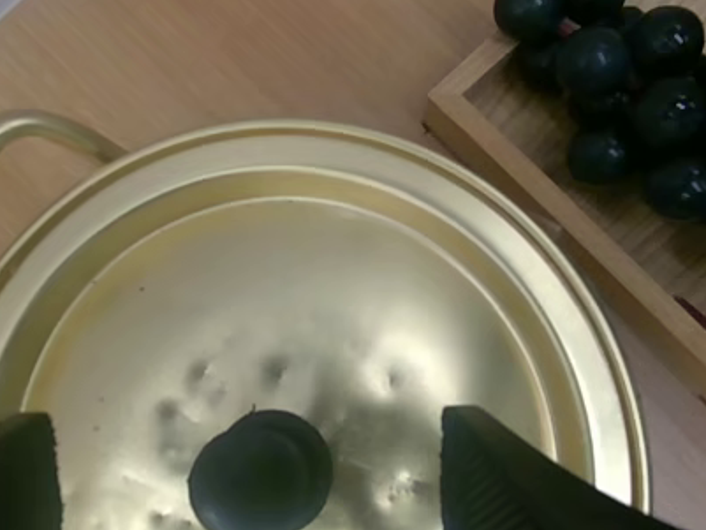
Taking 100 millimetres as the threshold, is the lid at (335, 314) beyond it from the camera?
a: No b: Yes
b

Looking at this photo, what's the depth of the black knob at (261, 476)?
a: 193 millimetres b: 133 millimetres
b

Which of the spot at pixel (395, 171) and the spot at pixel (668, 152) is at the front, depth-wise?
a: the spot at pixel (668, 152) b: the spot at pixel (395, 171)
b

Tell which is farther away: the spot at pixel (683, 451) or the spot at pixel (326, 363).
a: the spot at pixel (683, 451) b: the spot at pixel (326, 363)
a

